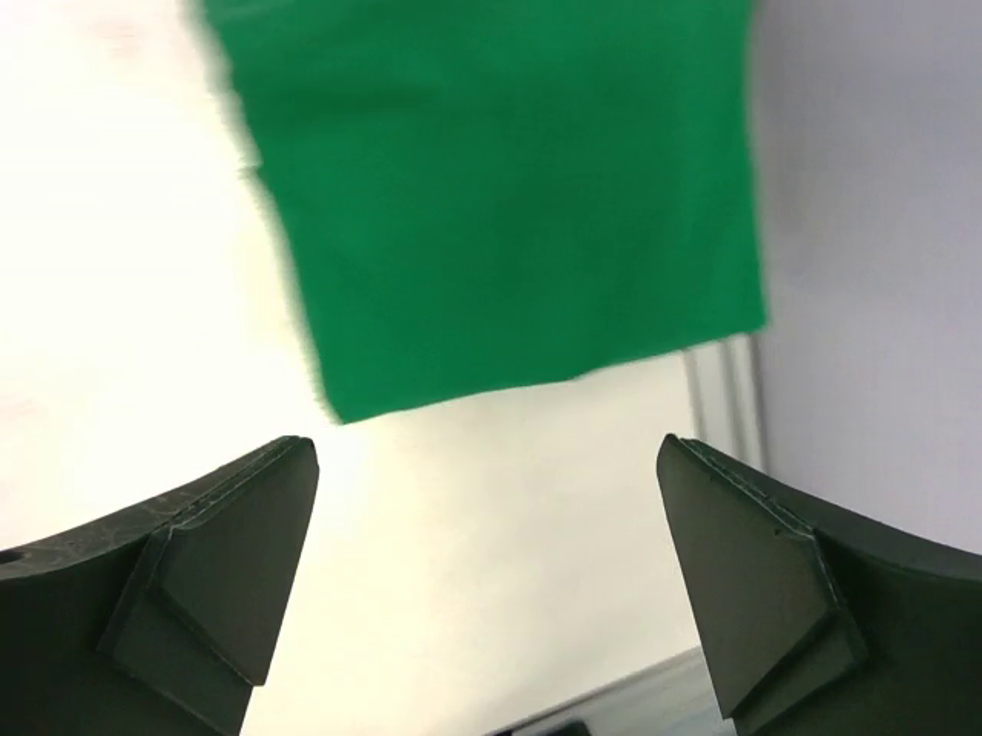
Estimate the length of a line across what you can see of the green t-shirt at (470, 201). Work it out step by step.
True size ≈ 22.8 cm
Endpoints: (278, 210), (752, 189)
Size in pixels = √((752 - 278)² + (210 - 189)²) = 474 px
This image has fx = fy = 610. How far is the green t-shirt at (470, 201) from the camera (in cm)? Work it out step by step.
Distance = focal length · true size / size in pixels = 610 · 22.8 / 474 = 29.3 cm
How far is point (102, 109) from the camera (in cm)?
25.5
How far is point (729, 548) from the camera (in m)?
0.108
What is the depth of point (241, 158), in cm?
27.3
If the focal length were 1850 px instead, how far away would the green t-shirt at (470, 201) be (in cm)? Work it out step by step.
Distance = focal length · true size / size in pixels = 1850 · 22.8 / 474 = 89.0 cm
